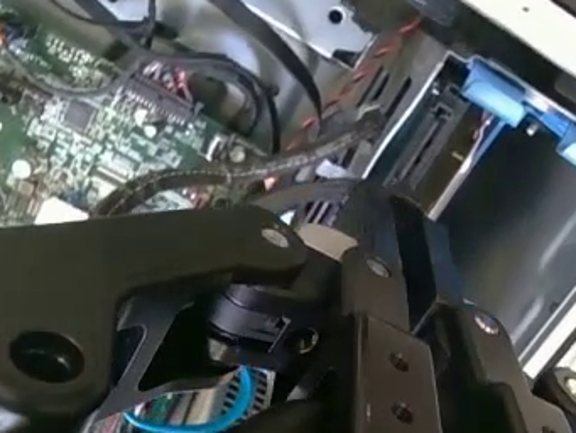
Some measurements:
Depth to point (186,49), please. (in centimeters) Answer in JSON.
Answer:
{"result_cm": 31.2}
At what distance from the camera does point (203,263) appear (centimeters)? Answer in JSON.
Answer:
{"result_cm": 10.0}
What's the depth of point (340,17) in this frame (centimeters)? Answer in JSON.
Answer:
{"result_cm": 22.7}
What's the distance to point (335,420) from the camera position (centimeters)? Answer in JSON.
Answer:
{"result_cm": 8.3}
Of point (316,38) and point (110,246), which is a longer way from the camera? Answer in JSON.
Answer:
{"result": "point (316,38)"}
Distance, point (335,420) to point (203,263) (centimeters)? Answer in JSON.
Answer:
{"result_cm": 3.1}
